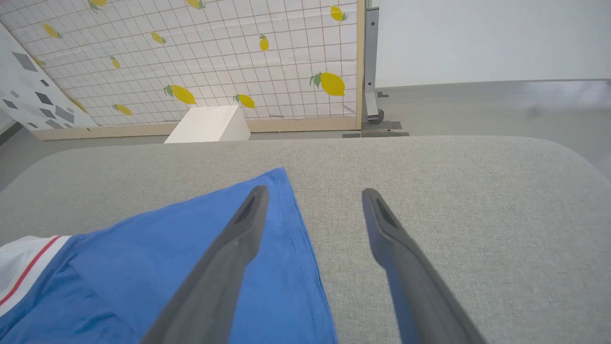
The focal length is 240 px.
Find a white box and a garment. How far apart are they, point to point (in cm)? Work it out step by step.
White box: at (215, 123), depth ≈ 86.9 cm
Garment: at (109, 281), depth ≈ 24.4 cm
Difference in the image plane ≈ 31.8 cm
Depth difference = 86.9 − 24.4 = 62.5 cm
Total distance = √(difference in the image plane² + depth difference²) = √(31.8² + 62.5²) = 70.1 cm
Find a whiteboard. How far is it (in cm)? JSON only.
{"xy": [452, 41], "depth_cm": 82.0}
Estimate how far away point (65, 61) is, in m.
0.87
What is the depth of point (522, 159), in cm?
31.5
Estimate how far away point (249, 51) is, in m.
0.77
